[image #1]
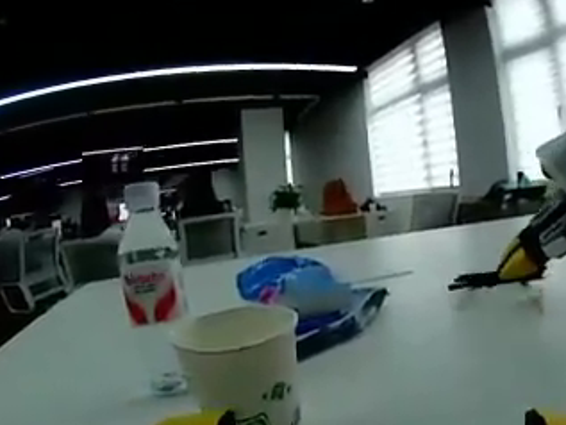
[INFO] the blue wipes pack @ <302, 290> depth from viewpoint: 405 millimeters
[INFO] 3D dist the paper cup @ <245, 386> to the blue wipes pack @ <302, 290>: 239 millimeters
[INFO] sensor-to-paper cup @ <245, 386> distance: 171 millimeters
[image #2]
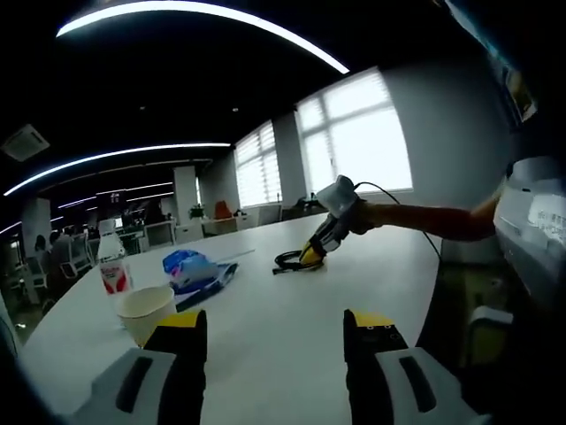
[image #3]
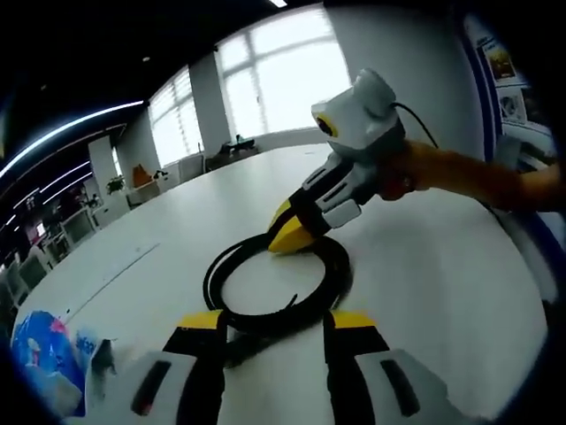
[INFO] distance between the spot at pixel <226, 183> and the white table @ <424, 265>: 620 millimeters
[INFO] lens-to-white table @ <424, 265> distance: 144 millimeters
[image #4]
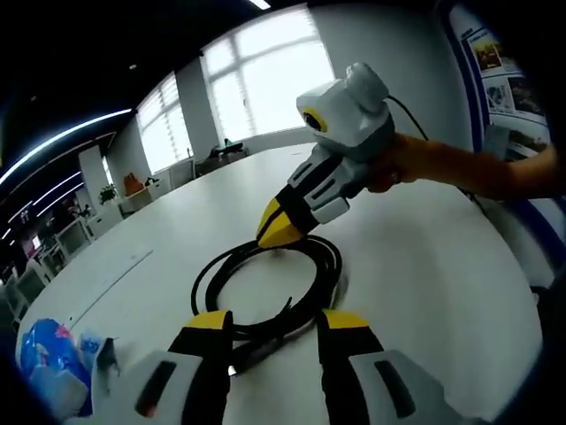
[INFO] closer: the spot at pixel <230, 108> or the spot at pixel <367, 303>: the spot at pixel <367, 303>
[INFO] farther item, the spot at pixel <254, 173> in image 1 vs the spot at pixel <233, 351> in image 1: the spot at pixel <254, 173> in image 1
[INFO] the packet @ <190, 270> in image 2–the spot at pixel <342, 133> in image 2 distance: 2814 millimeters
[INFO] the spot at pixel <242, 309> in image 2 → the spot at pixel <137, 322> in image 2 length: 187 millimeters
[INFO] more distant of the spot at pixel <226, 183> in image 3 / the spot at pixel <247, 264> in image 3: the spot at pixel <226, 183> in image 3
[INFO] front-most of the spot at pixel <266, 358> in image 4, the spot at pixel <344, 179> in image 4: the spot at pixel <266, 358> in image 4
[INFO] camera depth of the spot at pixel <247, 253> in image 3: 220 millimeters
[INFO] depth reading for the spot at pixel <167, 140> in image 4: 3066 millimeters
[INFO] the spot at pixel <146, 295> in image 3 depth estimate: 176 millimeters
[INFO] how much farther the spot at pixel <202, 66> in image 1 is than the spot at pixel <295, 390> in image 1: 4103 millimeters
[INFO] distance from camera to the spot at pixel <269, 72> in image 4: 1757 millimeters
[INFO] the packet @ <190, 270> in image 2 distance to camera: 348 millimeters
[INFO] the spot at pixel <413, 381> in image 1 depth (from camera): 262 millimeters
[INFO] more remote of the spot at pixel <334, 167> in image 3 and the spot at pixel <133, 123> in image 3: the spot at pixel <133, 123> in image 3
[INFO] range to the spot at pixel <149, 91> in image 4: 2526 millimeters
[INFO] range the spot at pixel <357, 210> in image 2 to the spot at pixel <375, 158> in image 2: 2281 millimeters
